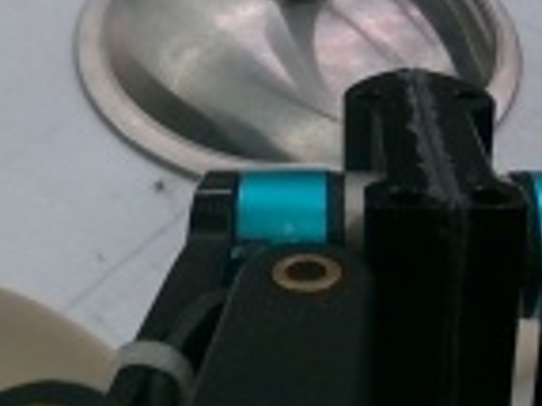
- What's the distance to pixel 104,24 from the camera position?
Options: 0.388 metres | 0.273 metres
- 0.273 metres
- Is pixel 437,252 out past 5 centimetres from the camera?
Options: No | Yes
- Yes
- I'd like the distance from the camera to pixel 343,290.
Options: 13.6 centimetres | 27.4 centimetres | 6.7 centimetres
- 6.7 centimetres
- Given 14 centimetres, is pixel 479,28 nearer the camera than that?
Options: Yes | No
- No
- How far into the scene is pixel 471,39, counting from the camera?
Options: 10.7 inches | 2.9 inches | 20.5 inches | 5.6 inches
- 10.7 inches
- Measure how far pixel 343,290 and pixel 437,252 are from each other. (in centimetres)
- 1.1 centimetres
